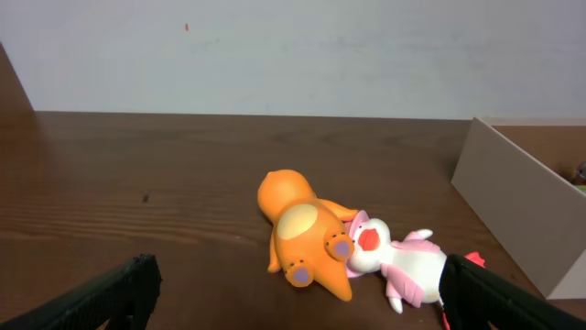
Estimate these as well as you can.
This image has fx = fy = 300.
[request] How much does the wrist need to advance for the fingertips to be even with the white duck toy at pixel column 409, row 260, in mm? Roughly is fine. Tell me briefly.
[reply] Roughly 124 mm ahead of the tips.
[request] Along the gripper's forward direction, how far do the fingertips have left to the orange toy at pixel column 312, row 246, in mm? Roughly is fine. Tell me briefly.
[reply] About 120 mm.
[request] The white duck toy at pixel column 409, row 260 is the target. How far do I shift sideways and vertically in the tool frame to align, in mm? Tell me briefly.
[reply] Move 99 mm right and 115 mm down.
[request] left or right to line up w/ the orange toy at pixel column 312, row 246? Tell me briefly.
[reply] Confirmed: right.
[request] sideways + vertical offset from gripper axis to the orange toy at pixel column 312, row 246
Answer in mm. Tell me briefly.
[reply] Move 14 mm right and 95 mm down.
